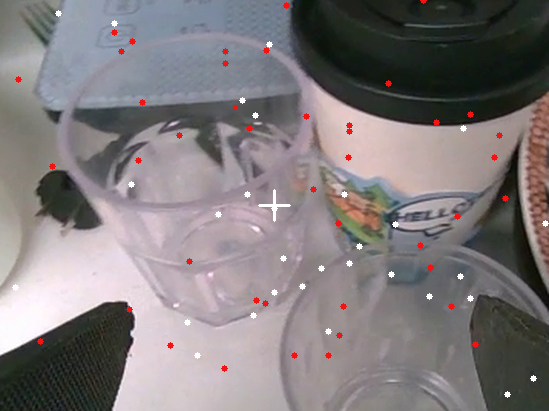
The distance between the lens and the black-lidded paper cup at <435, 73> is 6.4 inches.
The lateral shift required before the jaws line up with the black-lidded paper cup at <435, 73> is 1.6 inches to the right.
